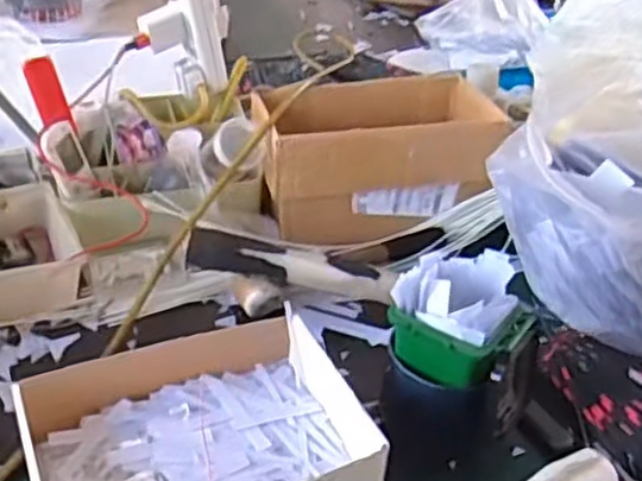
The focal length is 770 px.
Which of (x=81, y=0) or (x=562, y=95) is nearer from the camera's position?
(x=562, y=95)

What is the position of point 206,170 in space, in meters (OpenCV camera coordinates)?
(-0.131, -0.079, 0.887)

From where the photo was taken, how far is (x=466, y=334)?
59.6 centimetres

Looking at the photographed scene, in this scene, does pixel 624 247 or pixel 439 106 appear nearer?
pixel 624 247

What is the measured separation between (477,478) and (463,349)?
0.121 metres

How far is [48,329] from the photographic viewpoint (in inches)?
30.69

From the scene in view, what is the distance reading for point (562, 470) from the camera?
598 mm

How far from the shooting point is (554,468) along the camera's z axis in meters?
0.602

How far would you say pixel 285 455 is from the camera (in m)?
0.601

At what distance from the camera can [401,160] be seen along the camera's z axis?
0.889m

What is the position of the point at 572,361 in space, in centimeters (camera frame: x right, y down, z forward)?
(24.0, 11.6, 73.9)

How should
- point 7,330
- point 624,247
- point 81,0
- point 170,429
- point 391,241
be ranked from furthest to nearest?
point 81,0 → point 391,241 → point 7,330 → point 624,247 → point 170,429

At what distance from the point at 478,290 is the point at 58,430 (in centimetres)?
36.2

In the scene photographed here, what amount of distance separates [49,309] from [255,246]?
0.737 feet

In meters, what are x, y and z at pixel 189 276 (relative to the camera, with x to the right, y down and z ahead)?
(-0.143, 0.039, 0.836)

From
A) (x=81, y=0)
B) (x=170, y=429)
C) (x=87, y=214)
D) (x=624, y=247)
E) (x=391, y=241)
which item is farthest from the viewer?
(x=81, y=0)

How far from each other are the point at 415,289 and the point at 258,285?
22.1 cm

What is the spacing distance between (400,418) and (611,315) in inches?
8.90

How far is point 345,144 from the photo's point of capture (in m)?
0.853

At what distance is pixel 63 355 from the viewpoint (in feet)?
2.431

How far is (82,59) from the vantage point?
57.25 inches

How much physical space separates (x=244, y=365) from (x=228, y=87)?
0.431 meters

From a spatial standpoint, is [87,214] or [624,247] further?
[87,214]
